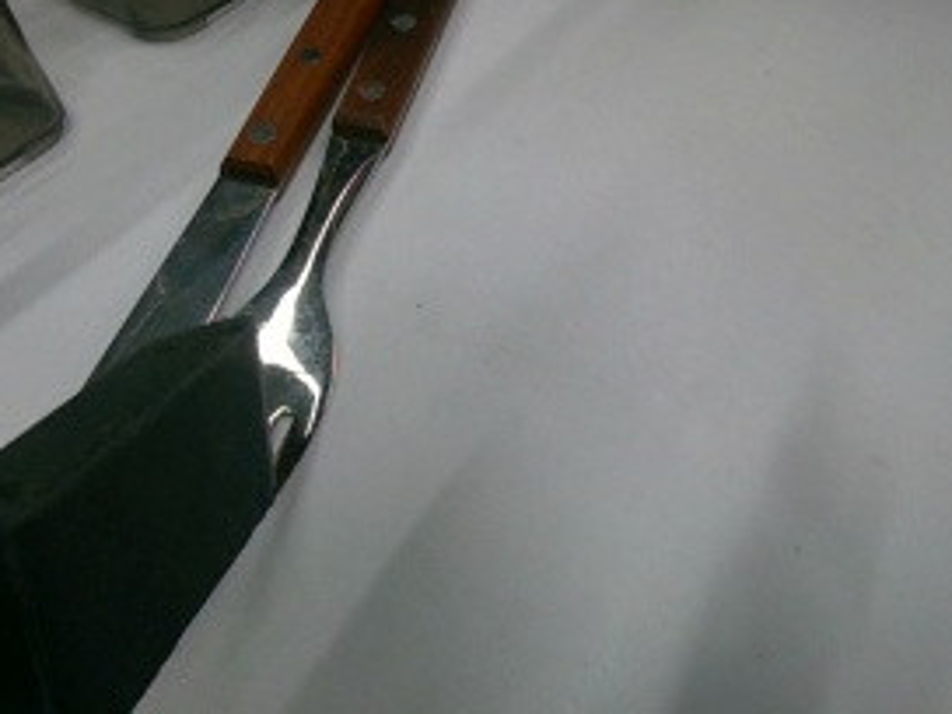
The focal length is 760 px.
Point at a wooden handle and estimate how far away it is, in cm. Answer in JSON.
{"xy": [299, 92], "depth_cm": 16.9}
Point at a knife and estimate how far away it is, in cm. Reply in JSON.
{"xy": [180, 299], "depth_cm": 14.1}
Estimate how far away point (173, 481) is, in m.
0.069
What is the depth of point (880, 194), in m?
0.181
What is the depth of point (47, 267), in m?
0.148
